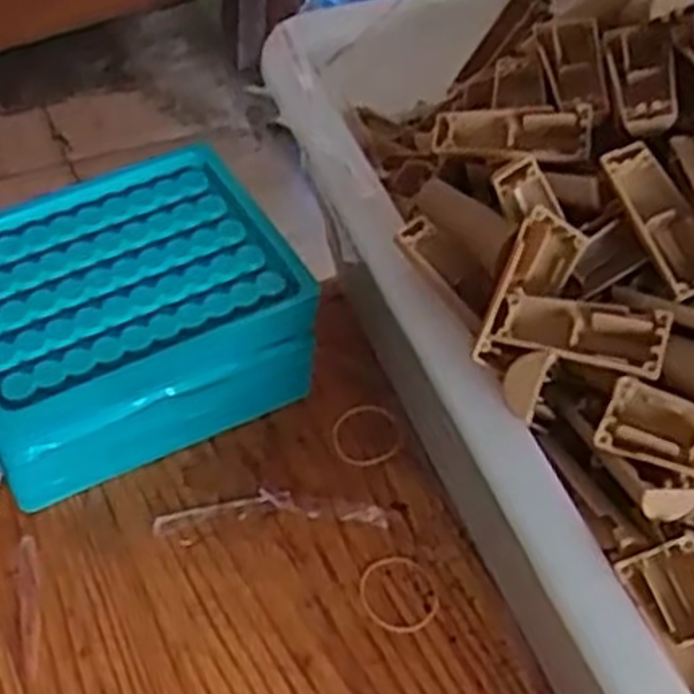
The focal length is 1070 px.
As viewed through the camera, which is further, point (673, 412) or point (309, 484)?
point (309, 484)

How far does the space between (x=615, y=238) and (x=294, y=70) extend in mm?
143

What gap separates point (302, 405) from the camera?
0.460 m

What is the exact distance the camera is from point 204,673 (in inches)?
15.29

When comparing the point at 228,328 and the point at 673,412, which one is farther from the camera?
the point at 228,328

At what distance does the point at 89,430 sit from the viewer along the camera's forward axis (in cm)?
38.9

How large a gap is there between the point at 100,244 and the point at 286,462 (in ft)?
0.383

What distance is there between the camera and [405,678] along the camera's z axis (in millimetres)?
394

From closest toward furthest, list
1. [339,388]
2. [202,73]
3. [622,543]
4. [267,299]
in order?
[622,543], [267,299], [339,388], [202,73]

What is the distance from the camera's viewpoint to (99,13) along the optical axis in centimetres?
132.1

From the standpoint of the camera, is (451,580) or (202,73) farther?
(202,73)

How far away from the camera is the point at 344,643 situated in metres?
0.401

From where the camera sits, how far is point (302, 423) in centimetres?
45.6

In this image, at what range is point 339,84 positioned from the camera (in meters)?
0.428

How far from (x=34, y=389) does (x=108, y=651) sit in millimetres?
103

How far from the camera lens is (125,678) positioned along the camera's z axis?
385mm

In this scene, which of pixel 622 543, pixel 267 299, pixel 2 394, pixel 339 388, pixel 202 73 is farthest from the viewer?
pixel 202 73

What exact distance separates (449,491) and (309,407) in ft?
0.229

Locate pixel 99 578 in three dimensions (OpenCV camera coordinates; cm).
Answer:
(-9.6, 9.0, 40.9)

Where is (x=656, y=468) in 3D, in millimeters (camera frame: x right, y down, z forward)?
(83, 33, 293)

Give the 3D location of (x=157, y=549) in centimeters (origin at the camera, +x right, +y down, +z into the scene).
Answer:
(-7.5, 8.0, 41.7)

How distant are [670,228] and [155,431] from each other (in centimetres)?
20.7

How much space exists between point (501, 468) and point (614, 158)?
0.104 meters
